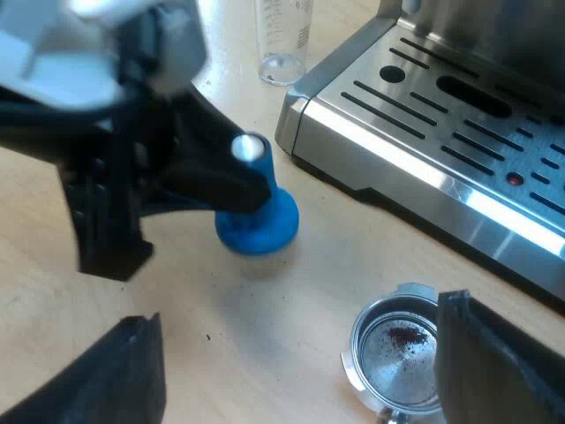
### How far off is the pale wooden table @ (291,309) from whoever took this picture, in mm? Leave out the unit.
344

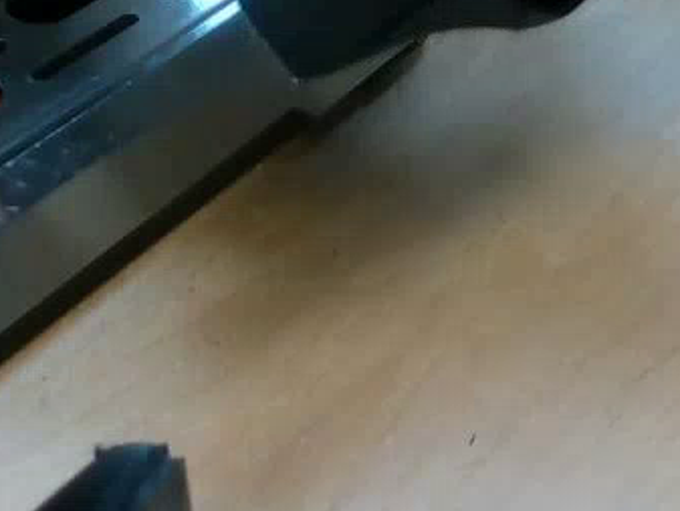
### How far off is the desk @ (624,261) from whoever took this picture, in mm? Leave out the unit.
375

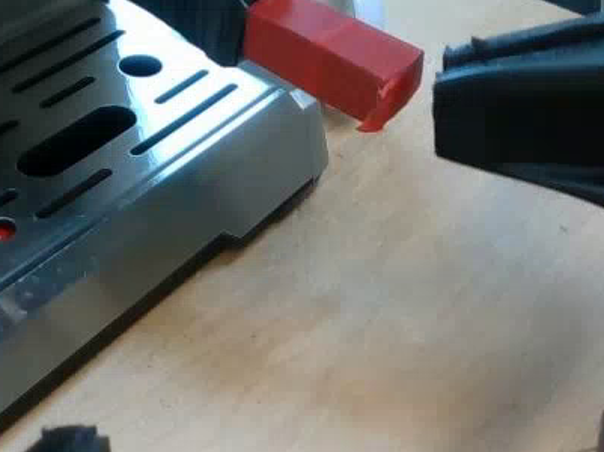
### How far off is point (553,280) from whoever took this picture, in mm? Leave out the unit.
416

